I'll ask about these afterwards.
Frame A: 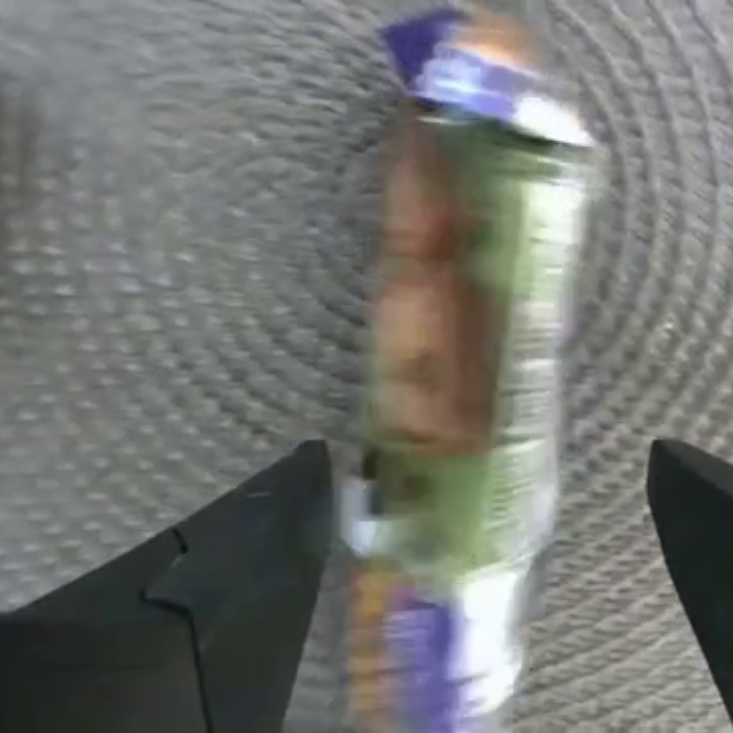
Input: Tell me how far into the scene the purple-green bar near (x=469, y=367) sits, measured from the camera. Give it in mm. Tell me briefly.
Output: About 107 mm.
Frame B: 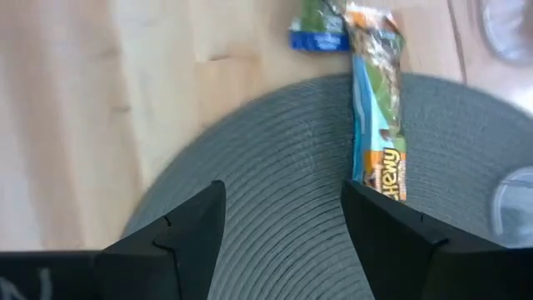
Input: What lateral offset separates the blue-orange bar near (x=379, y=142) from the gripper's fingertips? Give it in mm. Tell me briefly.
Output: 56 mm right, more or less.
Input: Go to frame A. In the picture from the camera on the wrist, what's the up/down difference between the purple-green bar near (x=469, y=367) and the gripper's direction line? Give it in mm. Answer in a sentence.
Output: Offset is 18 mm up.
